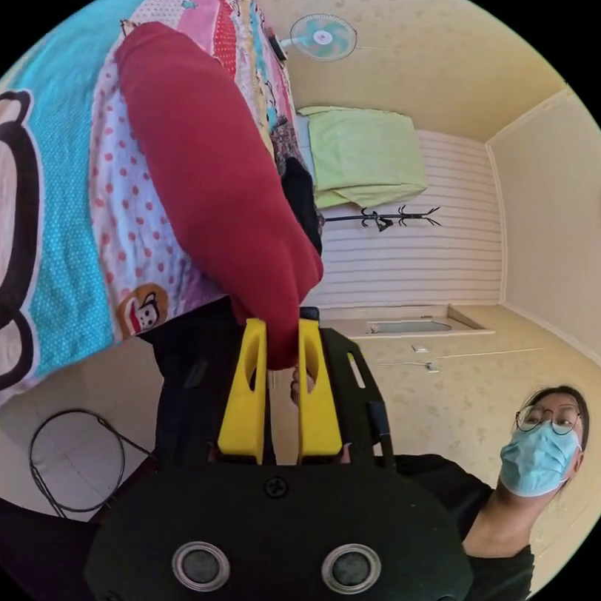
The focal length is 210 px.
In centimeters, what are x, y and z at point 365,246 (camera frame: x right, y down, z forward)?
(74.2, -62.9, 232.6)

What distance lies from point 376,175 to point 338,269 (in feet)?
3.745

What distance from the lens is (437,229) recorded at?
2.115m

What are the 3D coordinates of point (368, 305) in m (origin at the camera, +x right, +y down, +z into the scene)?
(0.858, 0.049, 2.562)

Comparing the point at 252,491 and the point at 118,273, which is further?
the point at 118,273

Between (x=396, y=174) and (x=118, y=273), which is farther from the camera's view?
(x=396, y=174)

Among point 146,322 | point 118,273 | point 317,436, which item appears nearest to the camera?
point 317,436

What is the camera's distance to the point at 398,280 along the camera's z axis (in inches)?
93.44

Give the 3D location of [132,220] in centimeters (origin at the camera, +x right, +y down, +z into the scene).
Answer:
(-13.5, -7.1, 13.1)

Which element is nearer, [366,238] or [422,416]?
[422,416]

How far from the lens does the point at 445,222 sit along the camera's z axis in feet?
6.821

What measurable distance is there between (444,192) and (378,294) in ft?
4.931

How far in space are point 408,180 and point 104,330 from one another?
93.91 inches

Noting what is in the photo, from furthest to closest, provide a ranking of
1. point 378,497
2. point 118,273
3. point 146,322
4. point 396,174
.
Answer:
point 396,174
point 146,322
point 118,273
point 378,497

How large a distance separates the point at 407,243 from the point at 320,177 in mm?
1200

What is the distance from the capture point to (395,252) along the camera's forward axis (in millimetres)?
2277

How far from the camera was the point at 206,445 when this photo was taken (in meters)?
0.053

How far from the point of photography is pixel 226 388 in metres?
0.074

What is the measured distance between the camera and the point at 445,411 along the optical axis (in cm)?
74.5

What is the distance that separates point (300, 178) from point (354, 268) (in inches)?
74.79

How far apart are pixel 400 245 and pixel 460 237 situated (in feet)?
2.720

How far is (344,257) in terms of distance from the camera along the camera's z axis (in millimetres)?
2428

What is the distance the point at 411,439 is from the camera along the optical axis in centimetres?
64.8
